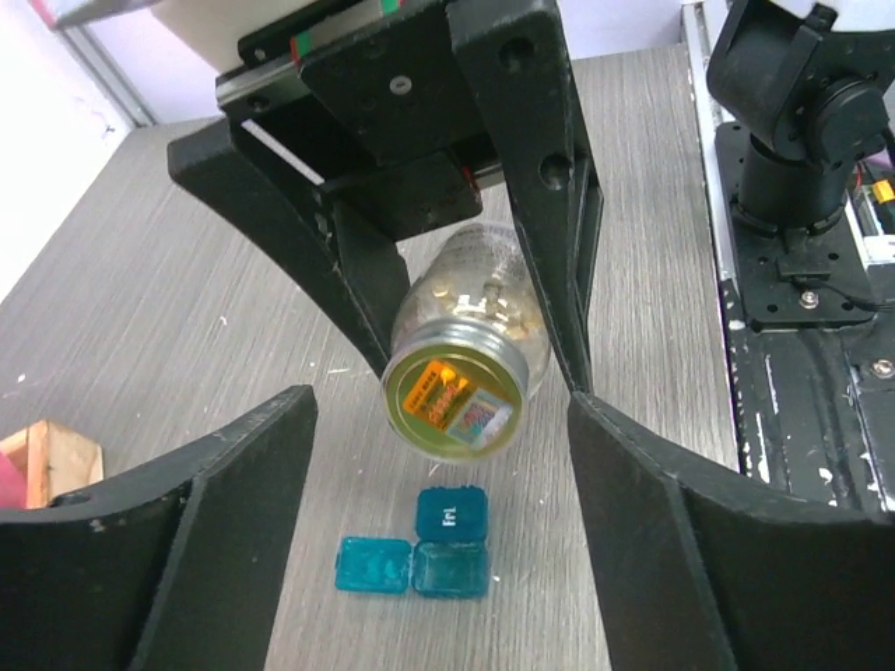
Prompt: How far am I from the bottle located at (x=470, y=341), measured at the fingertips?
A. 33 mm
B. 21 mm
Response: B. 21 mm

